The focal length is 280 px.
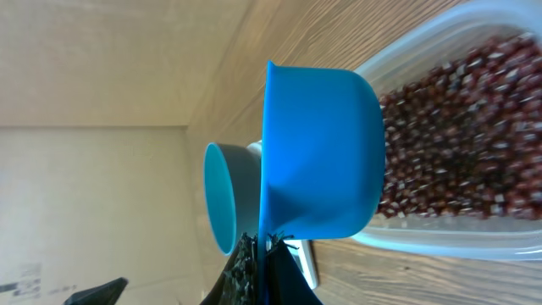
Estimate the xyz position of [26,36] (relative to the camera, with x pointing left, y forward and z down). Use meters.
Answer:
(0.454, 0.511, -0.214)

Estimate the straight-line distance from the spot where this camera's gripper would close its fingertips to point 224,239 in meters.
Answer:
0.360

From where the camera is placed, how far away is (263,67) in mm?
468

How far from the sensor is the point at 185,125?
1.203 m

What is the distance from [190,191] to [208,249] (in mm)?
288

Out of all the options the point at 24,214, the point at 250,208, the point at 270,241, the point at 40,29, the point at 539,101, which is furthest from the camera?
the point at 24,214

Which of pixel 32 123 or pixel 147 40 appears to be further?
pixel 32 123

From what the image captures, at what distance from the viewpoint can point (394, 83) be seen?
0.779 feet

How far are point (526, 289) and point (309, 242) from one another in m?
0.235

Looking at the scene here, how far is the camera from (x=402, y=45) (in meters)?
0.223

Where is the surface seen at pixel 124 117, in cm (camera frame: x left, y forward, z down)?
(53.3, 101.4, -12.5)

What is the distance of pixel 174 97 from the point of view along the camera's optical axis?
0.883 meters

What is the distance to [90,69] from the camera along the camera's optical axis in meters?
0.653

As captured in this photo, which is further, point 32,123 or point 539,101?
point 32,123

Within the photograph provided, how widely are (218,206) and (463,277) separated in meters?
0.362

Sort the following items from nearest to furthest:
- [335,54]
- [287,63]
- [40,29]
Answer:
[335,54]
[287,63]
[40,29]

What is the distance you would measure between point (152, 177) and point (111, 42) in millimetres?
664

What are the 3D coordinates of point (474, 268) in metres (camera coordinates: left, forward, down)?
(-0.145, 0.192, 0.083)

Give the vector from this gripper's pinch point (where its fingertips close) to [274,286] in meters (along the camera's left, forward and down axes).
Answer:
(-0.002, -0.031, -0.003)

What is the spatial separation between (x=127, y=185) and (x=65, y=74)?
52.7cm

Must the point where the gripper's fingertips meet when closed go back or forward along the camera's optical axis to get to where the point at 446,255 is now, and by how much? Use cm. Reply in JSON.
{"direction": "forward", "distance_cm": 11.4}

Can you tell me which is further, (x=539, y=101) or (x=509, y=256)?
(x=509, y=256)

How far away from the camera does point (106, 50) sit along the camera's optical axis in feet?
1.928

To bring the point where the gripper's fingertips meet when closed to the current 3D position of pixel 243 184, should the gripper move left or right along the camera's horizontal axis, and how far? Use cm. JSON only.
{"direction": "left", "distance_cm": 3.1}

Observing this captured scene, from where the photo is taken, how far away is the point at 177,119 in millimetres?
1108

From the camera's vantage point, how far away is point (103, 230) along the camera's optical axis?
3.351 feet

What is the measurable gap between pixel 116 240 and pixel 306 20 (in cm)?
105.4
